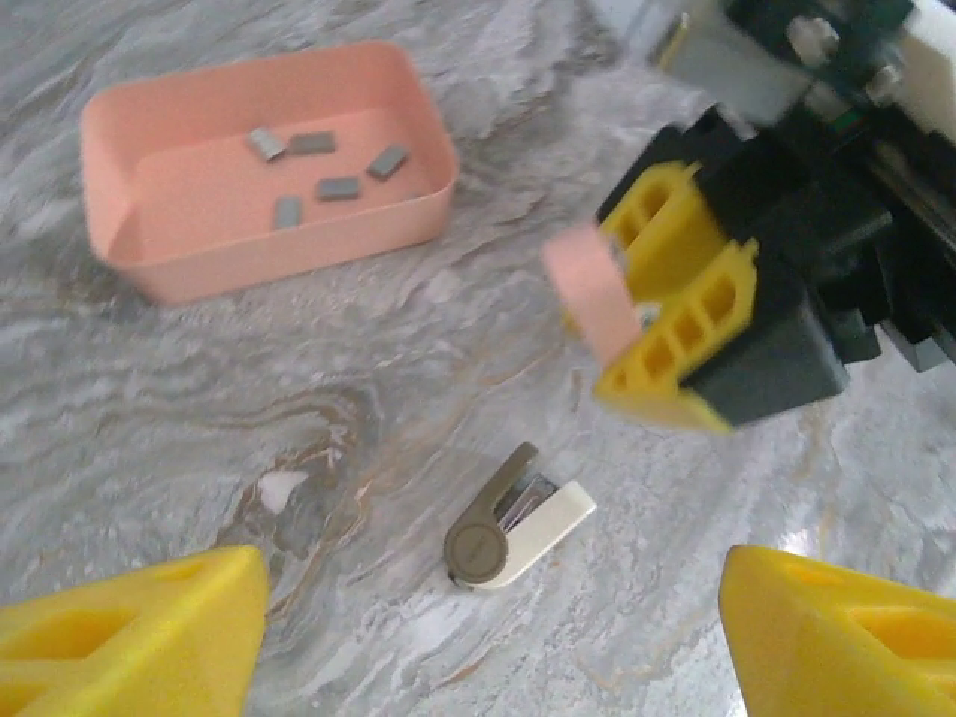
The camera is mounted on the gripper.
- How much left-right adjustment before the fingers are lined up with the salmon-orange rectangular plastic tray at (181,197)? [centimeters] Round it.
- 18 centimeters left
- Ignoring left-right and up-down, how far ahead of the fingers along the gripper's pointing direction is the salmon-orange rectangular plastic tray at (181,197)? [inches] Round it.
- 11 inches
